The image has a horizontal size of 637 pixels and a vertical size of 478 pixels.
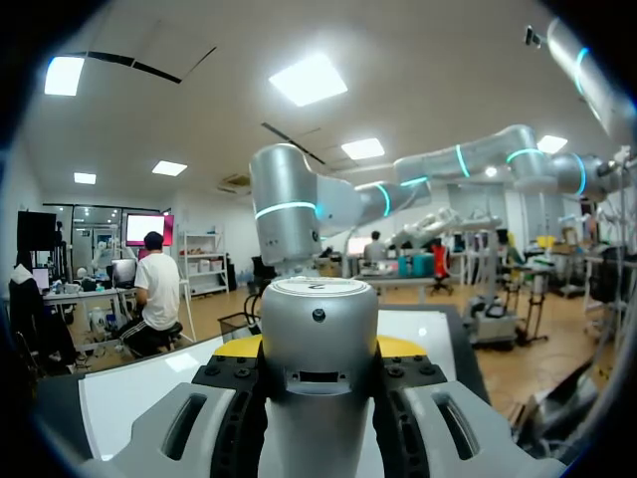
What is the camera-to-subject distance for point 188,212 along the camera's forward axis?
4.288 metres

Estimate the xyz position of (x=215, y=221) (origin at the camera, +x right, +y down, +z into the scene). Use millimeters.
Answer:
(-2786, -645, 4907)

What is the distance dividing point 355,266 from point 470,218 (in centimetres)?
351.8

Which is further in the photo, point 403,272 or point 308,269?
point 403,272

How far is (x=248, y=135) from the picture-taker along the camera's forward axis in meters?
2.554

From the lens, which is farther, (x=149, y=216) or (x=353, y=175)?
(x=353, y=175)

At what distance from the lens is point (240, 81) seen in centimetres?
146.6

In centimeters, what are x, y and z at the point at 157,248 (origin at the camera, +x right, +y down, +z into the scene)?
(-138.4, 1.5, 136.1)

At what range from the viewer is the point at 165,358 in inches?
13.25

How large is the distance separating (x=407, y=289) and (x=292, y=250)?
4069 mm

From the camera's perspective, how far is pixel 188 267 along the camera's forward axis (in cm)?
402.6

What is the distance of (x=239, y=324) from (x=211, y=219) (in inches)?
205.96

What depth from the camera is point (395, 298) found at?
3.335 meters

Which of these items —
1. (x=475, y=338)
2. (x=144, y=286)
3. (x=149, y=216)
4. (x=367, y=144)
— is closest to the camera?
(x=144, y=286)

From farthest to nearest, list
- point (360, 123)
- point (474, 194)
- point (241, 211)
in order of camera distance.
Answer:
point (241, 211) > point (474, 194) > point (360, 123)

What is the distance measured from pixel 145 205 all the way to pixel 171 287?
15.145 feet

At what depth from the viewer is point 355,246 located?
5.097 meters

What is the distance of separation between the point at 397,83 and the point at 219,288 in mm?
5178

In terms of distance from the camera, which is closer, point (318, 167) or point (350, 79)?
point (350, 79)

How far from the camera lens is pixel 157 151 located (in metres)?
2.299

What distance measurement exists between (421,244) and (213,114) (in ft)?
8.701

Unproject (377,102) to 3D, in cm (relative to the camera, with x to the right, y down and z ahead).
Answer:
(62.6, -167.9, 197.4)

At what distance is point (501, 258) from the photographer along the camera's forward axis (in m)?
3.810
